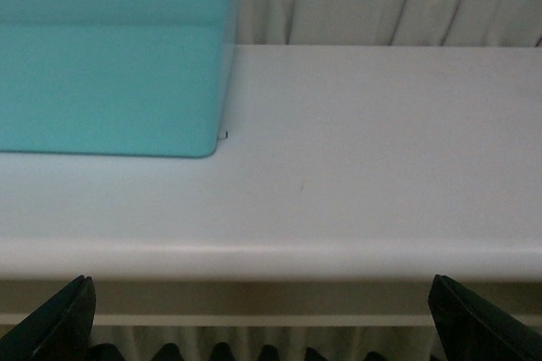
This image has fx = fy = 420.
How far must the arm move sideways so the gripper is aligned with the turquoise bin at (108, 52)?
Left: 8.0 cm
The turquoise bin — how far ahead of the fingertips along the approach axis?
20.1 cm
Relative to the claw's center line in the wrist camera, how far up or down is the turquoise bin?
Up: 1.3 cm
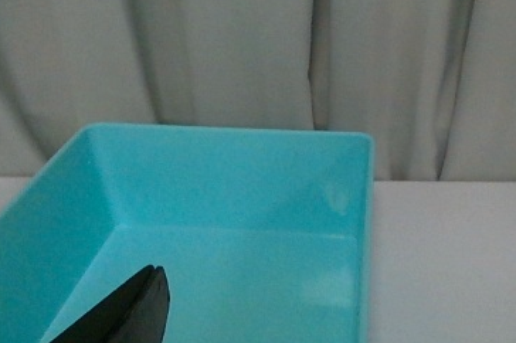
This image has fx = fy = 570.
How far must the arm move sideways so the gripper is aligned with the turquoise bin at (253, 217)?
Left: 8.0 cm
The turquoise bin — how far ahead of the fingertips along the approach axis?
32.3 cm
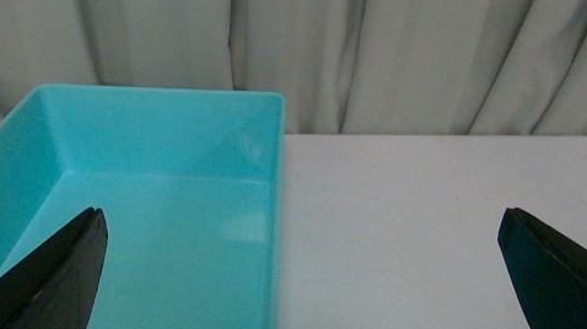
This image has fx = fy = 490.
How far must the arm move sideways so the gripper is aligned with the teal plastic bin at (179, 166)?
Left: 8.1 cm
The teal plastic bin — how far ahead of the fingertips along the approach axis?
32.6 cm
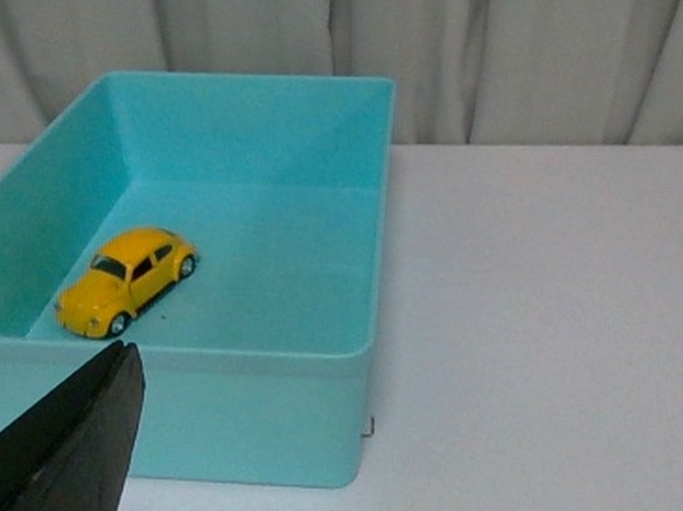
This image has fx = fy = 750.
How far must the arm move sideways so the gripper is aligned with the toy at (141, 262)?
Left: 14.9 cm
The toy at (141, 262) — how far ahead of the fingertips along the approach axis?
31.1 cm
